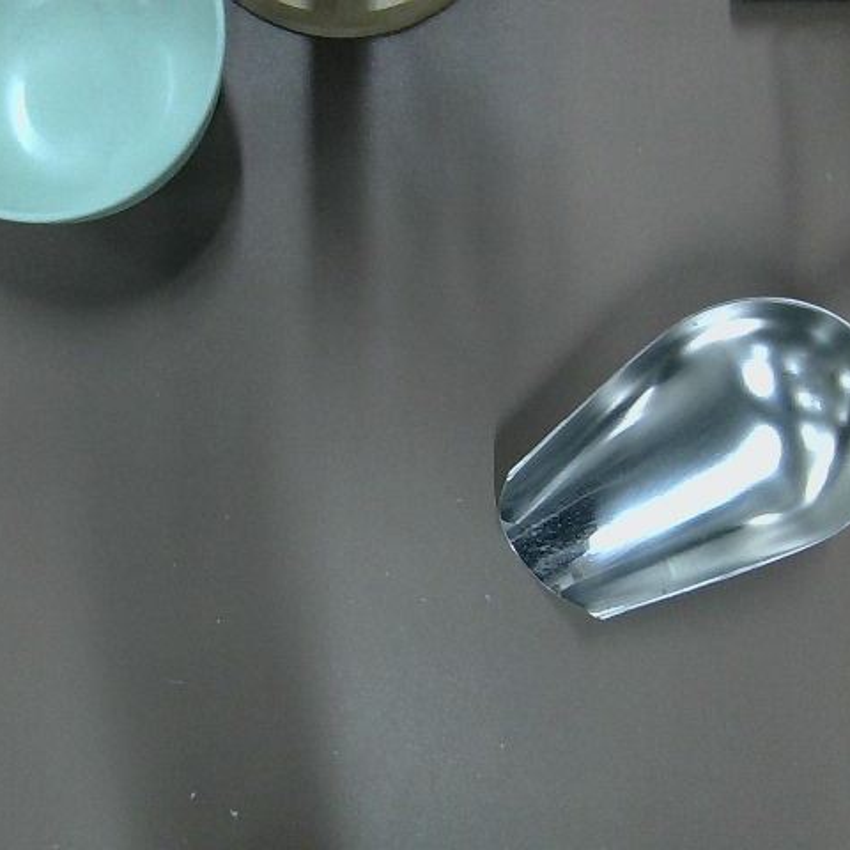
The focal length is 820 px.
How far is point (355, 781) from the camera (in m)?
0.348
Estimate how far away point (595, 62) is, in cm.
33.9
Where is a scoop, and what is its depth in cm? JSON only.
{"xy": [737, 443], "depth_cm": 31.7}
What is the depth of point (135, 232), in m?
0.346
